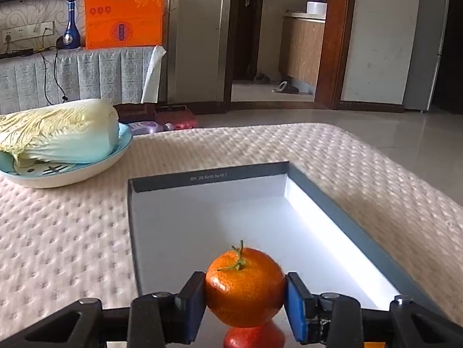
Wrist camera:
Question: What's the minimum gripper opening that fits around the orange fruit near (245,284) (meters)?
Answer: 0.036 m

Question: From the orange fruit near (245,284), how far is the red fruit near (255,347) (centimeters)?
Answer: 6.3 cm

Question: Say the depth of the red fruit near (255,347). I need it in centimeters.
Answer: 17.4 cm

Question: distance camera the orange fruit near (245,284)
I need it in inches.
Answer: 5.3 in

